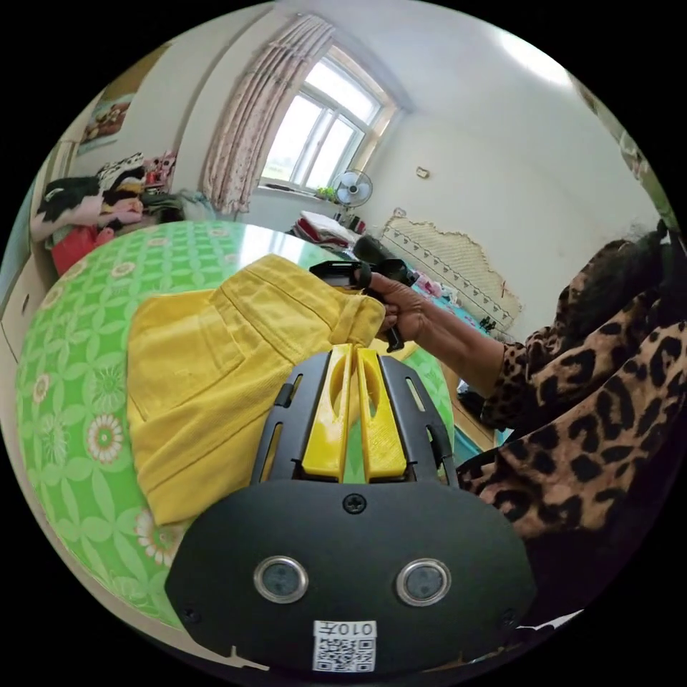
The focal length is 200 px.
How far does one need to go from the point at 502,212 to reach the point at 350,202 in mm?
2007

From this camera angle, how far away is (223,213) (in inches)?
54.19

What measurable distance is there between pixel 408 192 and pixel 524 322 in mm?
2454

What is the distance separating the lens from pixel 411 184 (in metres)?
2.225

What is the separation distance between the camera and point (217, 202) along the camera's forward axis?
1.280 metres

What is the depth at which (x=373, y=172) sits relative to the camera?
7.931ft

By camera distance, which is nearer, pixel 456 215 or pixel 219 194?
pixel 219 194

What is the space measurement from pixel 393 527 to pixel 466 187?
3.280 meters

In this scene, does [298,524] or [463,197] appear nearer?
[298,524]

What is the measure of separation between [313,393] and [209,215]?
79.27 inches

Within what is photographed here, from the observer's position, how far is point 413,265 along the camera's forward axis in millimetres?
2536

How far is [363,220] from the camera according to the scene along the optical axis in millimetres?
2805

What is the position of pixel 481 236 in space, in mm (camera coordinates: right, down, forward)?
(1772, -1485, 2029)

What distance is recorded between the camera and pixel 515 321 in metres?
2.160

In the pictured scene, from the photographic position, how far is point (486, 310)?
2.278m

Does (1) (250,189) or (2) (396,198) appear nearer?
(1) (250,189)

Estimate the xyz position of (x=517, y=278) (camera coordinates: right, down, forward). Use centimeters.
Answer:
(224.1, -93.6, 196.5)
